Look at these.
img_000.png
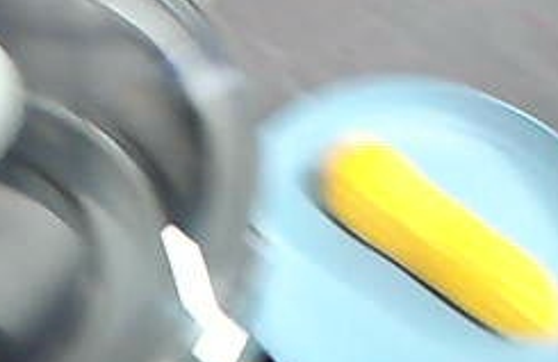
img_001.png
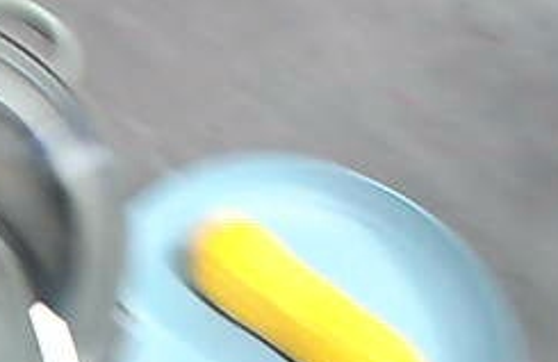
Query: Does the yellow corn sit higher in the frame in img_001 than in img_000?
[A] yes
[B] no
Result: B
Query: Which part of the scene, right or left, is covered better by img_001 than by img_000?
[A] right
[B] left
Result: A
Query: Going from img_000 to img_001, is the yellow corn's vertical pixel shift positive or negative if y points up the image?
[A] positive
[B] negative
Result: B
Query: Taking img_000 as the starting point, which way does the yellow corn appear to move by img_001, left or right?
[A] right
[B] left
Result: B
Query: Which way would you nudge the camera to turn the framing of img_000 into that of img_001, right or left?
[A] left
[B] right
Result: B
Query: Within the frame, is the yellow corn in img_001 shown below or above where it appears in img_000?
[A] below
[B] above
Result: A
